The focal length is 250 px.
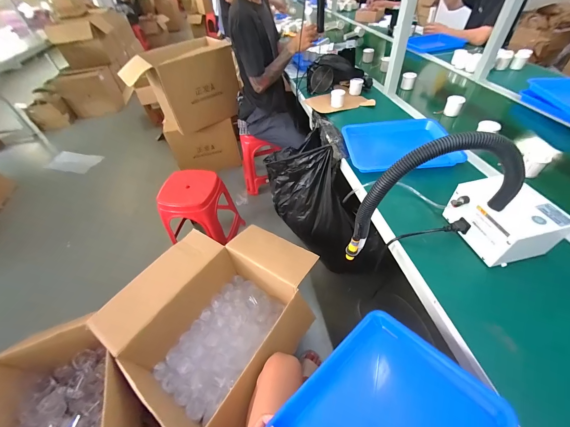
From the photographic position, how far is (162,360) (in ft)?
2.961

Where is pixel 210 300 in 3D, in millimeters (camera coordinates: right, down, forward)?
(-315, 367, 1037)

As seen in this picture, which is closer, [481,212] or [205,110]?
[481,212]

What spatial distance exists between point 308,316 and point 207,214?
677 mm

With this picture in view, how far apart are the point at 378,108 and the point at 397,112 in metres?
0.079

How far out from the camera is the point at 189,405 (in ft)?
2.694

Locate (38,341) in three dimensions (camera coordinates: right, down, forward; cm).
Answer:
(-78.0, 40.6, 77.7)

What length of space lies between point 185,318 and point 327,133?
2.942 feet

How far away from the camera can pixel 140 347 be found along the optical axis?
0.803 metres

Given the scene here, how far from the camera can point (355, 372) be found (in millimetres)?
493

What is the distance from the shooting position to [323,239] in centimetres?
115.4

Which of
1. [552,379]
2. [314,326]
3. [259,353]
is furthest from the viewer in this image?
[314,326]

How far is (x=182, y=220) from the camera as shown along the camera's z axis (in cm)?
148.8

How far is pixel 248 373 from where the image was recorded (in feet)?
2.287

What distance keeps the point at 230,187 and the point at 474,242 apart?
1.787 m

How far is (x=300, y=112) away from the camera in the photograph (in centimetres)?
127.2

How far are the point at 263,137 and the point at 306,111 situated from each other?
17.30 inches

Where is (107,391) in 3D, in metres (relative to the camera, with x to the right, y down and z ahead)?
(-0.509, 0.512, 0.703)

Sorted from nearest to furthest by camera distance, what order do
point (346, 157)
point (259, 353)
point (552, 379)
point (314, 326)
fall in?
point (552, 379) < point (259, 353) < point (346, 157) < point (314, 326)

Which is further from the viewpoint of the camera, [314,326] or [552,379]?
[314,326]

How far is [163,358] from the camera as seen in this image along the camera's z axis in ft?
2.972

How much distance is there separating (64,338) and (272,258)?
0.737 m

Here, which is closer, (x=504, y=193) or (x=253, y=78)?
(x=504, y=193)
